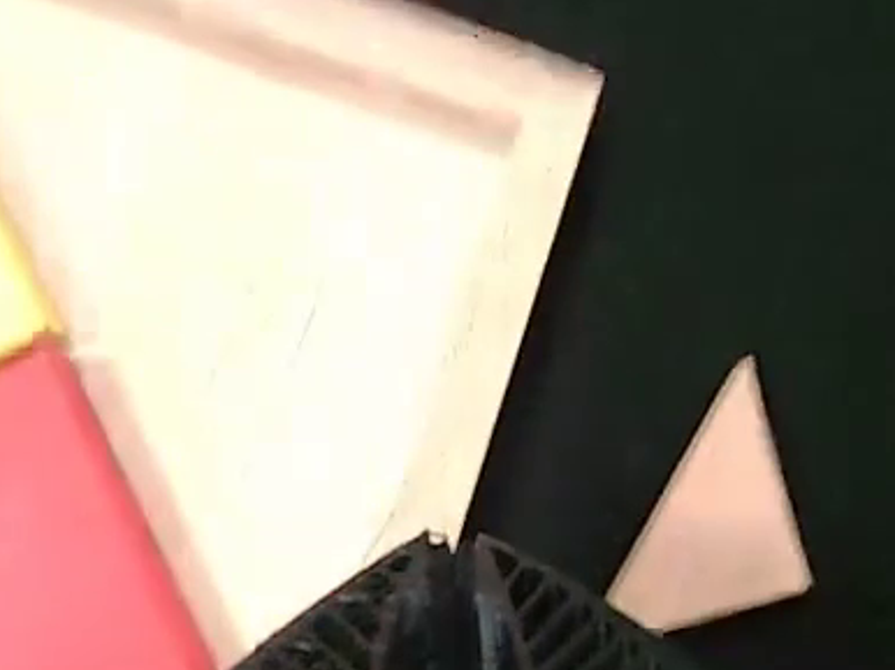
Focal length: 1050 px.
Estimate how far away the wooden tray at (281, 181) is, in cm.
16.2
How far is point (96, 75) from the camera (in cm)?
16.3
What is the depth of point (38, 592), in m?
0.153
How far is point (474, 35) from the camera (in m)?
0.167
